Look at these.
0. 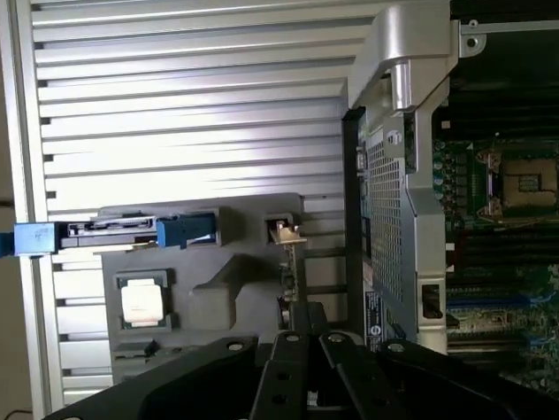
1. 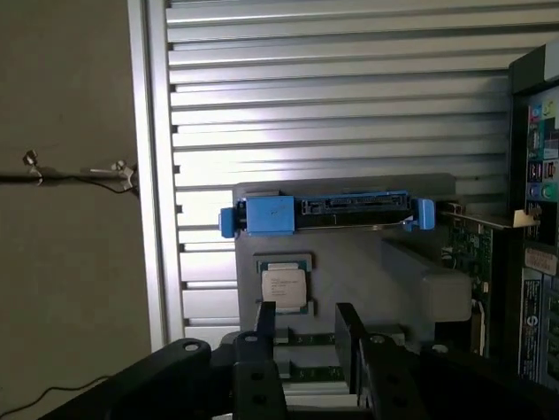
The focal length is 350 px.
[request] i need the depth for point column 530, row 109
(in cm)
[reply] Depth: 30.5 cm.
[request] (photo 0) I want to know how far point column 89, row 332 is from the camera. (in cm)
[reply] Somewhere near 37.2 cm.
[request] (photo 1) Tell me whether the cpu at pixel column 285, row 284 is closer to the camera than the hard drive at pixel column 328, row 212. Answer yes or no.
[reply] no
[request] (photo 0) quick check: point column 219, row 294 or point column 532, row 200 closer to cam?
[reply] The closer one is point column 219, row 294.
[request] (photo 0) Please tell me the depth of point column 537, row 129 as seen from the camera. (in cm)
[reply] Somewhere near 34.0 cm.
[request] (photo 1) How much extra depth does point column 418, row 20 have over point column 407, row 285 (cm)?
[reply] 7.6 cm.
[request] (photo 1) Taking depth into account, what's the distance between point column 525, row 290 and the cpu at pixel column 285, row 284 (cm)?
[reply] approx 22.4 cm
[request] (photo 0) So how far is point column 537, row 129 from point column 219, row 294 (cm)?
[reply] roughly 34.1 cm
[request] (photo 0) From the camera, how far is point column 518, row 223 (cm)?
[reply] 34.2 cm, roughly.
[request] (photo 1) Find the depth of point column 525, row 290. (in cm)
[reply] 32.0 cm, roughly.
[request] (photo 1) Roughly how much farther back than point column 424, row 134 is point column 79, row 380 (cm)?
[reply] 89.1 cm farther.
